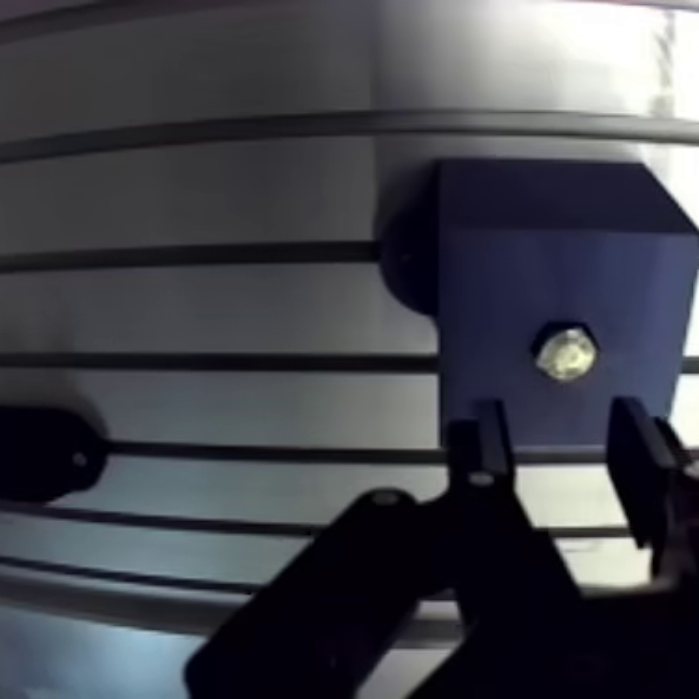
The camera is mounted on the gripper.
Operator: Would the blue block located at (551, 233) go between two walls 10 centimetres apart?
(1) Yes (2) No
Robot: (1)
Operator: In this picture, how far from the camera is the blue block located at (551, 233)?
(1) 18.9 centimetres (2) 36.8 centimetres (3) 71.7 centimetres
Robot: (1)
